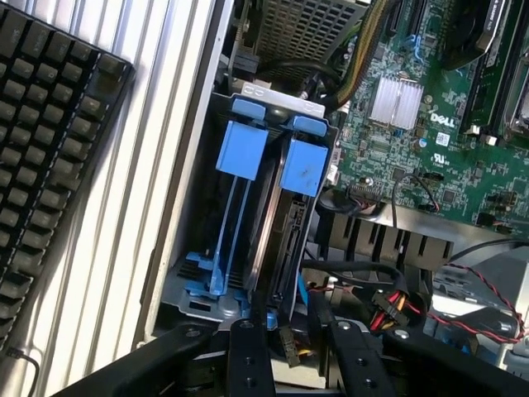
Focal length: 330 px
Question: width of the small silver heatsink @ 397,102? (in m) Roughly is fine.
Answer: I'd estimate 0.04 meters.

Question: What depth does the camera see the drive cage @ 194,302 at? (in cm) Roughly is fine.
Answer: The drive cage @ 194,302 sits about 19 centimeters away.

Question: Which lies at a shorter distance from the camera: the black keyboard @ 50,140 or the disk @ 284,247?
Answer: Closer: the disk

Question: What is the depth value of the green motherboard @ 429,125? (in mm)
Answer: The green motherboard @ 429,125 sits about 321 millimeters away.

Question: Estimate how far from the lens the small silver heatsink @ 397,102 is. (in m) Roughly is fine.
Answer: Roughly 0.31 meters from the viewpoint.

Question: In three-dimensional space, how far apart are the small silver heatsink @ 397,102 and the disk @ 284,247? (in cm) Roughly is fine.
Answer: I get 21 centimeters.

